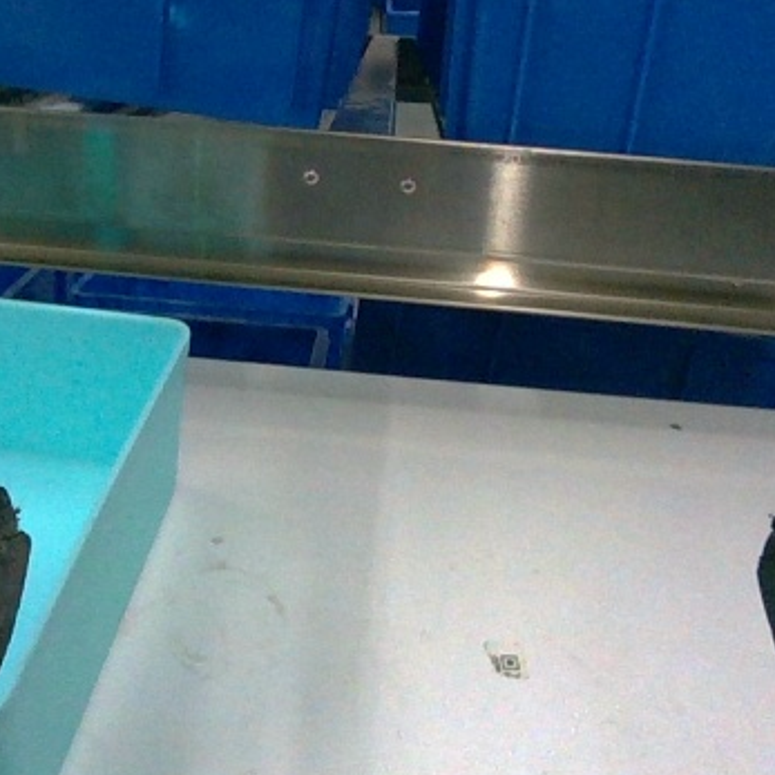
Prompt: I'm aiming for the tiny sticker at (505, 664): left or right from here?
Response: right

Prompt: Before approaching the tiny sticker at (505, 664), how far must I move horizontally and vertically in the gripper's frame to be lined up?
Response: right by 78 mm, down by 279 mm

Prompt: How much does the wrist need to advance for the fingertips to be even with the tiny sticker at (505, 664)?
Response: 205 mm

